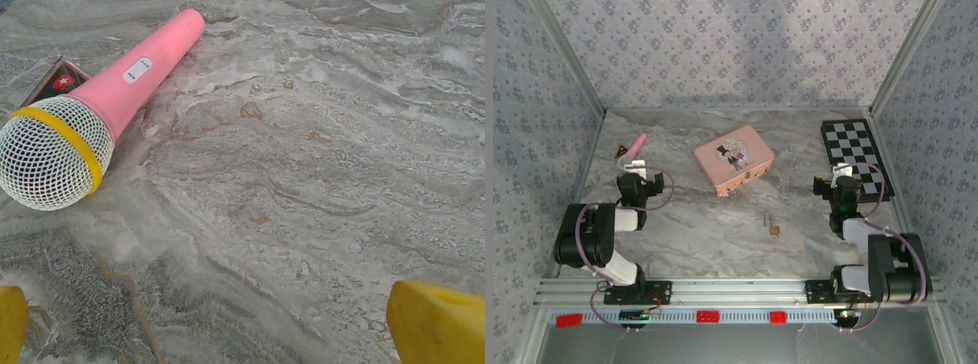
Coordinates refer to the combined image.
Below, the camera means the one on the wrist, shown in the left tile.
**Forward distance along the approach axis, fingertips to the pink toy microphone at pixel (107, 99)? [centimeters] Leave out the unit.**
11.6

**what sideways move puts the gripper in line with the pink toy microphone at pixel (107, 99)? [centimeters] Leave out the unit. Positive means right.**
-5.0

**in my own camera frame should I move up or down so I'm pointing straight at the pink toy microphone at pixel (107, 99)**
up

